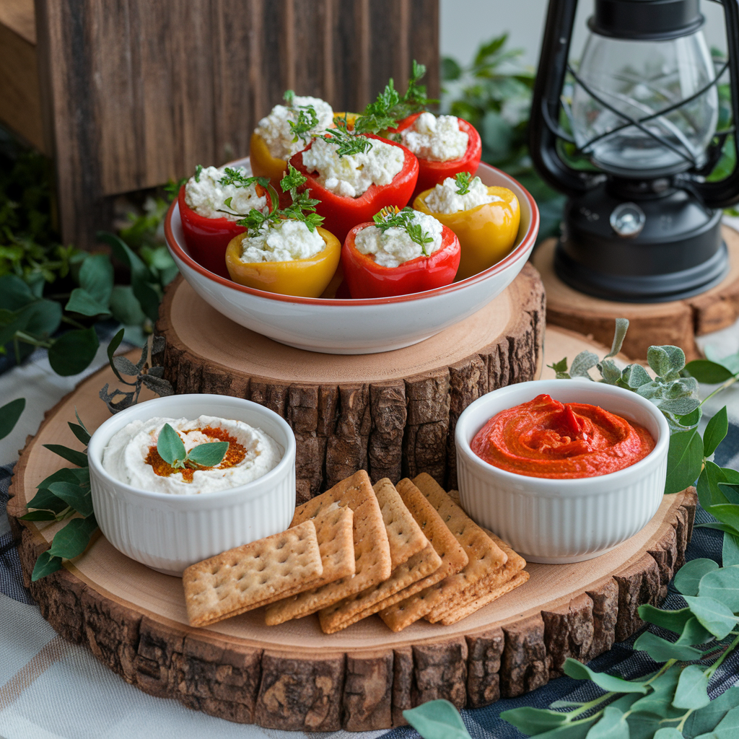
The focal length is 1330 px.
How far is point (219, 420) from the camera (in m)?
0.65
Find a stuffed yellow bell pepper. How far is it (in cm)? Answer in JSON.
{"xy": [284, 247], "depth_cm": 65.3}
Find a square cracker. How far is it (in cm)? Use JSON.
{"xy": [457, 581], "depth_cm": 61.0}
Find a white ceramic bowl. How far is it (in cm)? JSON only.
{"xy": [359, 313], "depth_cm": 64.7}
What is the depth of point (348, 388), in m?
0.67
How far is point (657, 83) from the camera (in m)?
0.90
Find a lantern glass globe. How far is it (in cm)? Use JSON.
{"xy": [644, 97], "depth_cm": 90.3}
